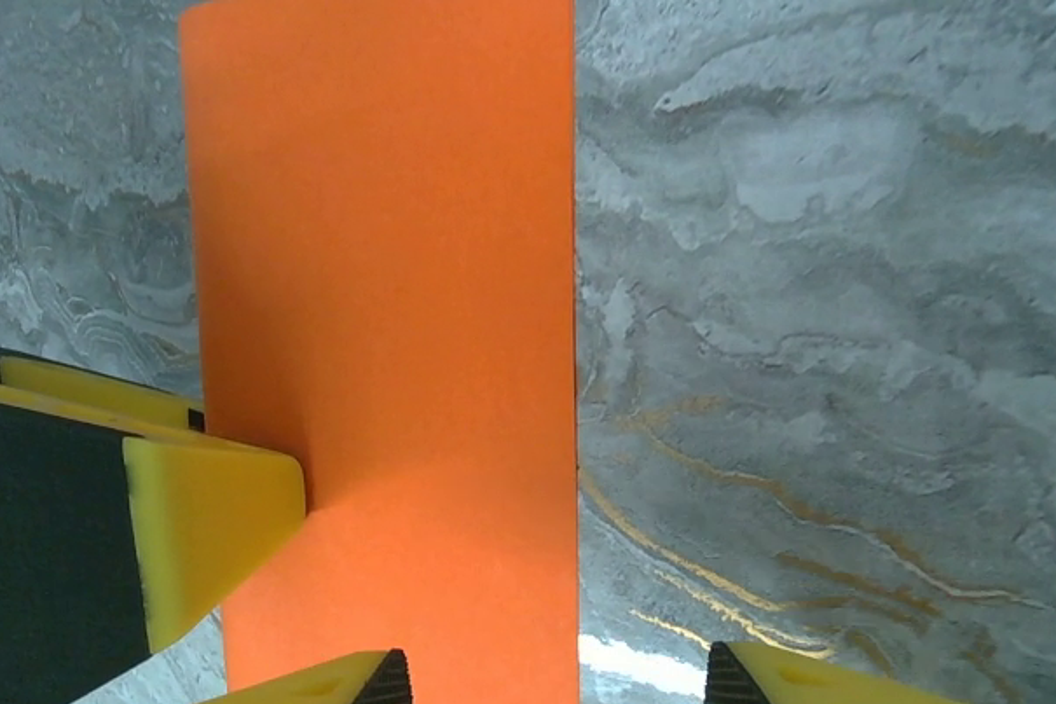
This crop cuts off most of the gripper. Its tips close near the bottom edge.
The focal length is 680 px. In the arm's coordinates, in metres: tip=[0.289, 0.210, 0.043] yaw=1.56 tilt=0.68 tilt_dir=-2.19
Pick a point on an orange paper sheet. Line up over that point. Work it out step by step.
Orange paper sheet: pixel (379, 144)
Where the gripper would land: (653, 612)
Gap right in the picture ≈ -0.055 m
Gap up in the picture ≈ 0.087 m
Picture right, in the arm's axes = (cos(yaw), sin(yaw)) = (cos(1.56), sin(1.56)) = (0.011, 1.000)
Picture up, in the arm's axes = (-sin(yaw), cos(yaw)) = (-1.000, 0.011)
Move = gap right · picture right + gap up · picture up = -0.055 · (0.011, 1.000) + 0.087 · (-1.000, 0.011) = (-0.088, -0.054) m
Goal = tip + move = (0.289, 0.210) + (-0.088, -0.054) = (0.201, 0.156) m
Distance to move = √((-0.088)² + (-0.054)²) = 0.103 m
Already lined up (within 0.02 m)? 0.103 ≥ 0.02, so no
